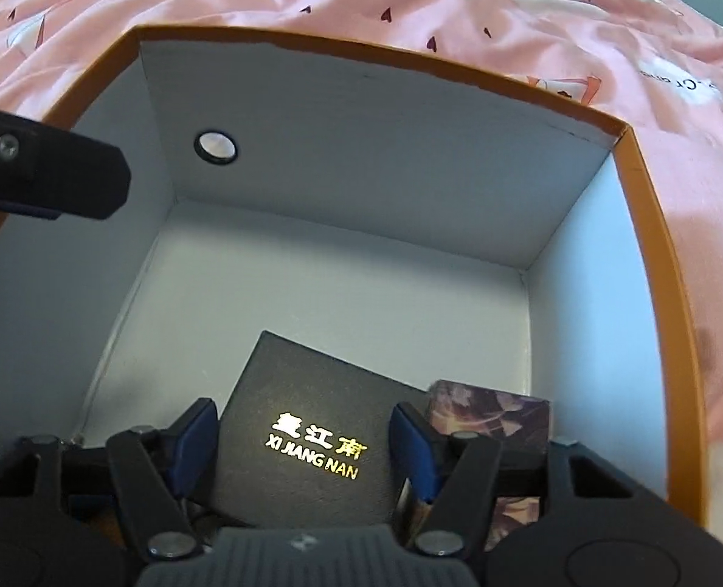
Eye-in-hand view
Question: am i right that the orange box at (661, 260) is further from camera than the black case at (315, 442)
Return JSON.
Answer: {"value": false}

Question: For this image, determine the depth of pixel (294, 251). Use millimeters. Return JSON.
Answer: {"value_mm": 236}

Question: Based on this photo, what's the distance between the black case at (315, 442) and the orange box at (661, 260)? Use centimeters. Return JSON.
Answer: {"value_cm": 13.7}

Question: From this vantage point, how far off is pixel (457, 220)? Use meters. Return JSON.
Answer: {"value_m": 0.227}

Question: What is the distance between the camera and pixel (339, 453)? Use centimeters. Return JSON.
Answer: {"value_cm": 15.7}

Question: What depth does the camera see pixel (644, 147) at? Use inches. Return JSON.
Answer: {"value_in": 9.3}

